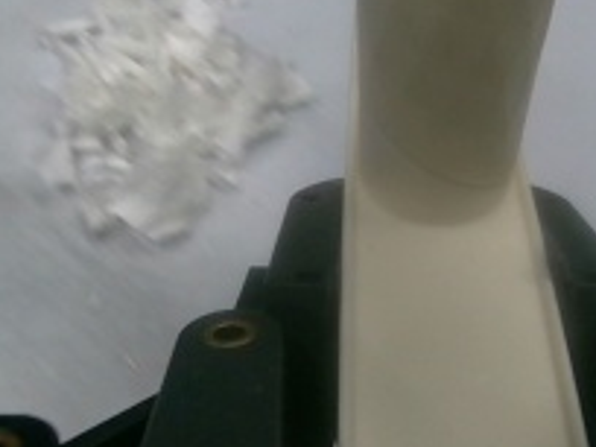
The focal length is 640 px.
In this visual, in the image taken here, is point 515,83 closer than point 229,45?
Yes

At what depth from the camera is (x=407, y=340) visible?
7.9 cm

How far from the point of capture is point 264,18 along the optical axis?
12.20 inches

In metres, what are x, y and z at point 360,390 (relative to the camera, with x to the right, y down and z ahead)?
(0.008, 0.020, 0.076)

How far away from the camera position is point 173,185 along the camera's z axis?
0.243 m

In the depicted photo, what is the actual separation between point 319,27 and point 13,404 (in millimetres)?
207

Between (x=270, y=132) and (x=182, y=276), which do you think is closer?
(x=182, y=276)

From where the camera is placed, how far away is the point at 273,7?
316mm

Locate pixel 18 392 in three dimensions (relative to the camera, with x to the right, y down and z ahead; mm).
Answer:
(-81, 50, 196)

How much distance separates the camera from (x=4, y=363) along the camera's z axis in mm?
202

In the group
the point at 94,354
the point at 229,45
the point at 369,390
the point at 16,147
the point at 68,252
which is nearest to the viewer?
the point at 369,390

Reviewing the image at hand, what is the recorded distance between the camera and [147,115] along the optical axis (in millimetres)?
267

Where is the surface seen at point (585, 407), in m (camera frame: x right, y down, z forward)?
(0.036, 0.023, 0.076)

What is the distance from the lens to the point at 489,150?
88 millimetres

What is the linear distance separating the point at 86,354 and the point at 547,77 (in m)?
0.228

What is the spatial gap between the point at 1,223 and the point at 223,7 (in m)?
0.148

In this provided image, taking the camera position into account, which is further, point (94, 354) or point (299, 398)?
point (94, 354)

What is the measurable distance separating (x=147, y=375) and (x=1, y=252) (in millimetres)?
71

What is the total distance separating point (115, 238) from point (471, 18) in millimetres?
179

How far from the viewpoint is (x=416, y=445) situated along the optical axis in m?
0.070

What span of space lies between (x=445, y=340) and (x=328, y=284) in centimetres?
1.6

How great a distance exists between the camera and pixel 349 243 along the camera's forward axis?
0.090 metres

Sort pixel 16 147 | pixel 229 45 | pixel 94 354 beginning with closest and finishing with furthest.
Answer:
pixel 94 354 < pixel 16 147 < pixel 229 45
